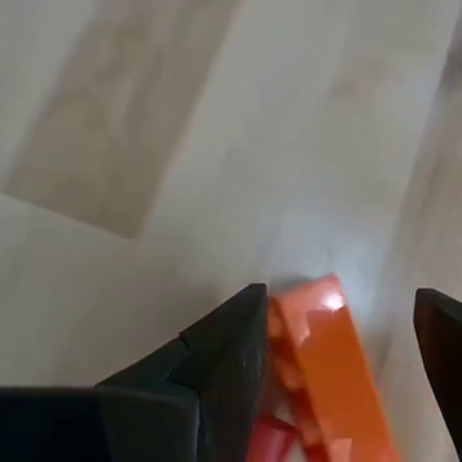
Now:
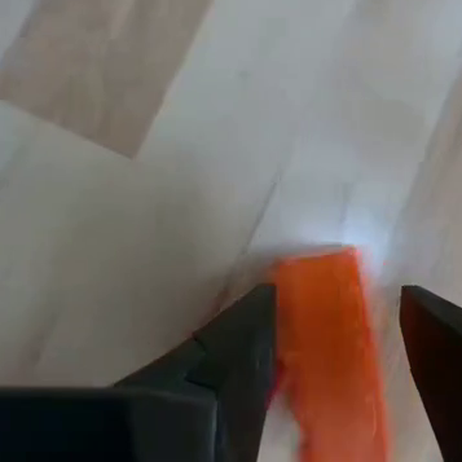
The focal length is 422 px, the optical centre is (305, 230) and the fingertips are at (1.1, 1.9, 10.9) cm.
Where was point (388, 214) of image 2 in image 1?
[371, 268]
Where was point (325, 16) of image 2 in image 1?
[300, 99]
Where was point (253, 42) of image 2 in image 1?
[238, 126]
